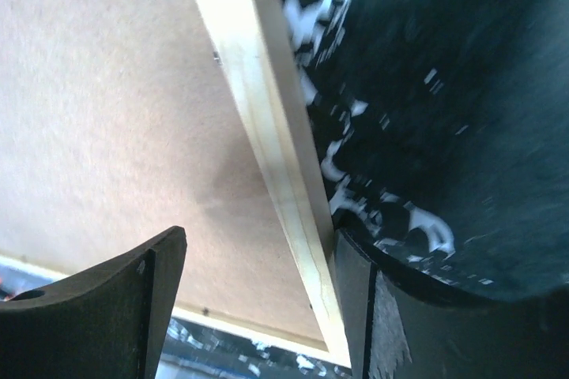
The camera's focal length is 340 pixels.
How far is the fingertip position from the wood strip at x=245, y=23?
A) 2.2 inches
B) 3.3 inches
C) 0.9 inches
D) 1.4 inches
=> B)
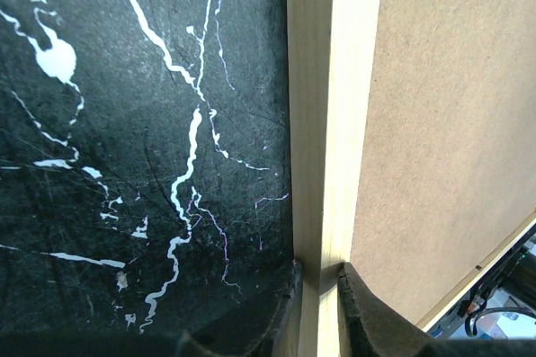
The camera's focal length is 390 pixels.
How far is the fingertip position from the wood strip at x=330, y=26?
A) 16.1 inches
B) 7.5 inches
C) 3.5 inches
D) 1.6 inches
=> C)
